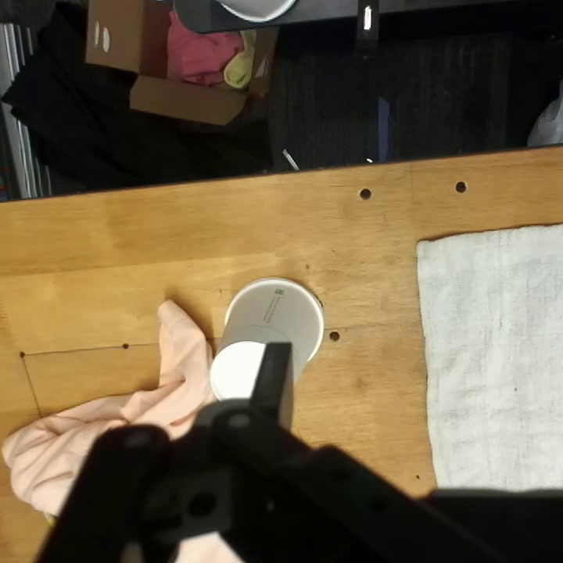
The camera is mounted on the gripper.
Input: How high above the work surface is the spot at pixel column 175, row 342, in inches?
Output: 1.0
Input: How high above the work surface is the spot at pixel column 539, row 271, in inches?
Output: 0.0
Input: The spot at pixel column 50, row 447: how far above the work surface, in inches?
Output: 1.5
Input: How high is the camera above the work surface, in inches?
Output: 19.5
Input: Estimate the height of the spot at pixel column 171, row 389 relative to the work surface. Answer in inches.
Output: 1.2
